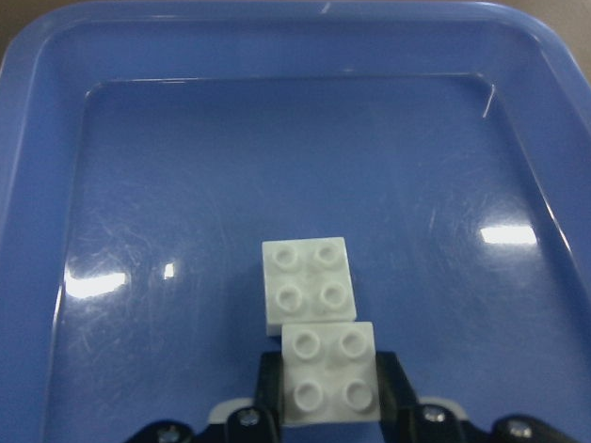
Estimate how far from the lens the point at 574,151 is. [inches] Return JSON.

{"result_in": 7.8}

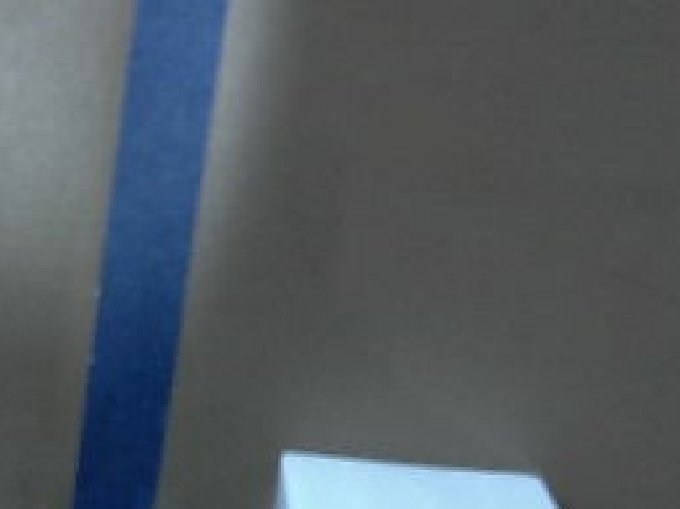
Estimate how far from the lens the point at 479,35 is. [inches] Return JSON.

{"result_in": 5.5}

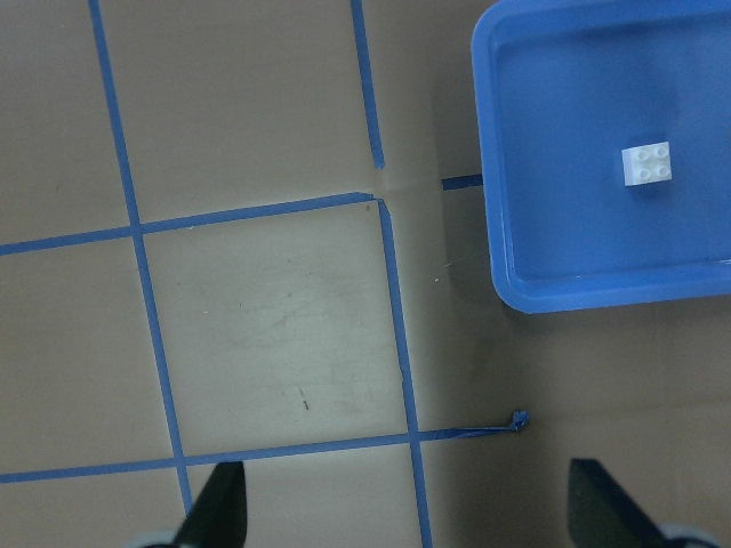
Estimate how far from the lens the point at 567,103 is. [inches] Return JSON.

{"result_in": 18.4}

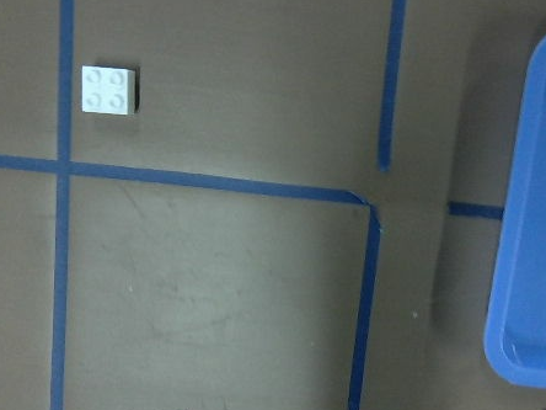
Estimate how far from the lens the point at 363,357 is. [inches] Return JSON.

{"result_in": 18.1}

